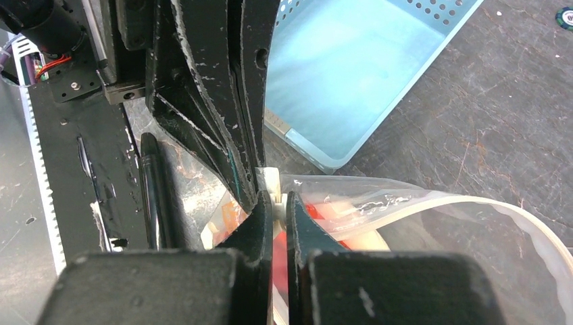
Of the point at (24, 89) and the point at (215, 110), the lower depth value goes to the point at (215, 110).
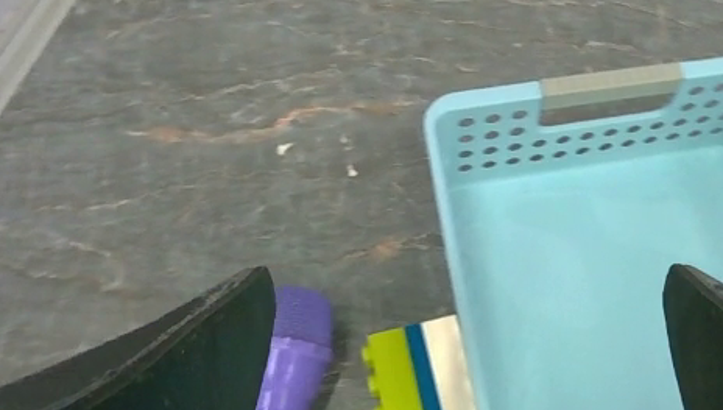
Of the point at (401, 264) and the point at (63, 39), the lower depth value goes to the point at (401, 264).
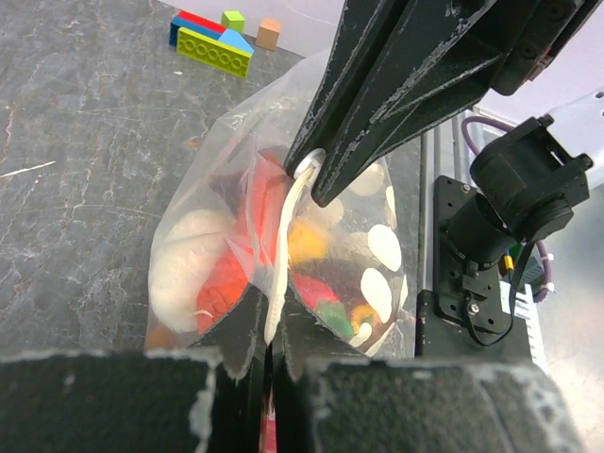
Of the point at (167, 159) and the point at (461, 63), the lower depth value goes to the point at (461, 63).
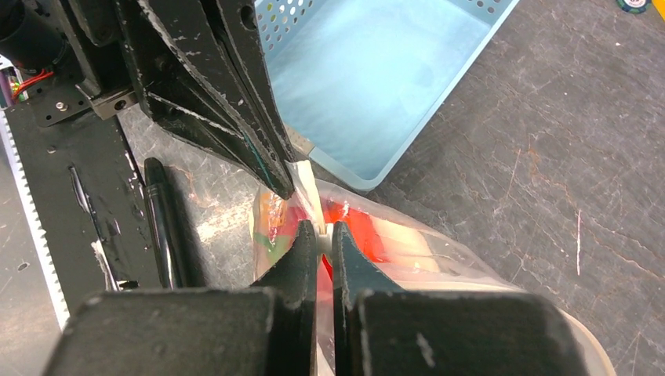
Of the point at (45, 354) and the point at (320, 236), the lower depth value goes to the point at (320, 236).
